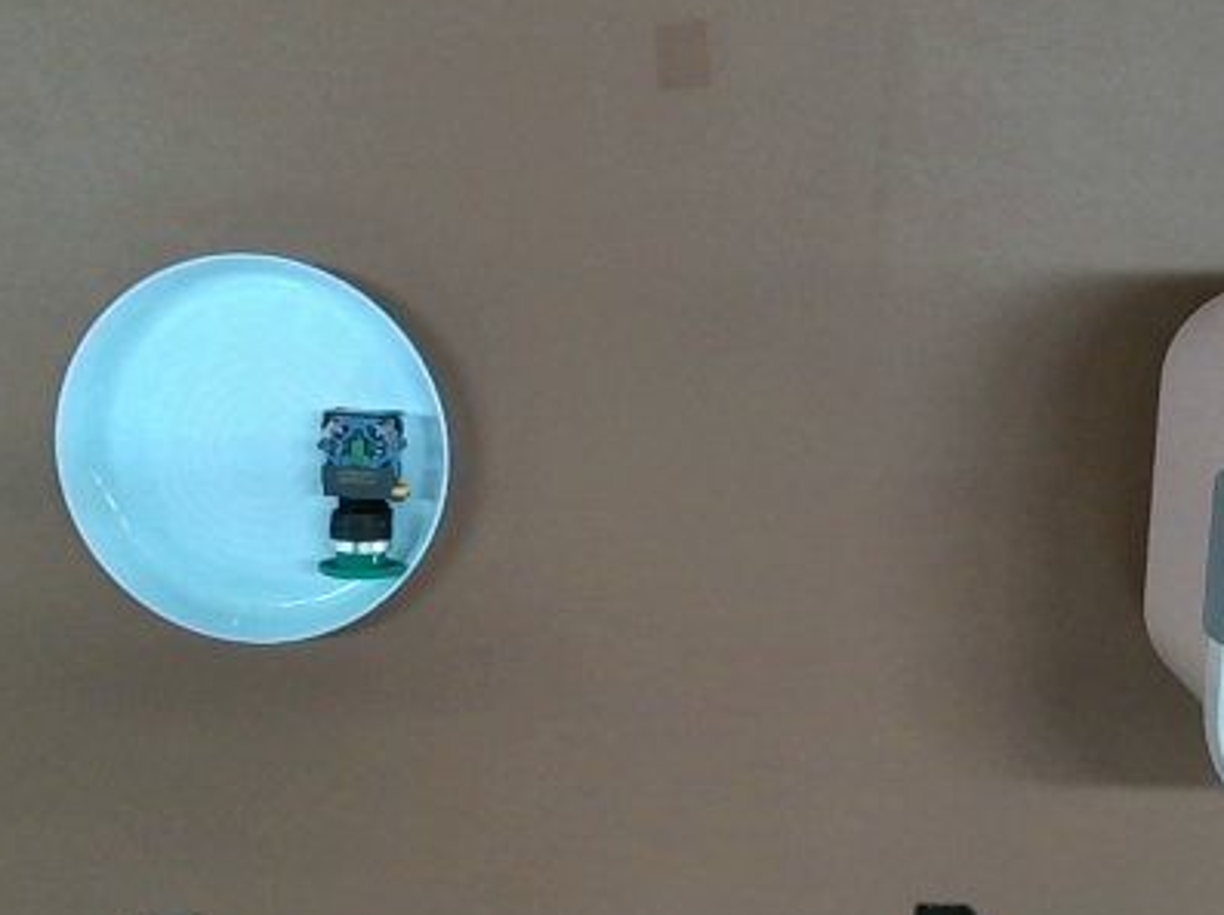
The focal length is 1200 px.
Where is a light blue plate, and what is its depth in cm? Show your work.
Position in the image: (195, 395)
Edges: (57, 449), (445, 449)
Apparent size = 445 - 57 = 388 px
Physical size ~ 18.3 cm
Depth = focal length * physical size / apparent size = 1200 * 18.3 / 388 = 56.6 cm
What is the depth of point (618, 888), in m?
0.614
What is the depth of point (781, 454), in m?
0.575
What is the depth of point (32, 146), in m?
0.551
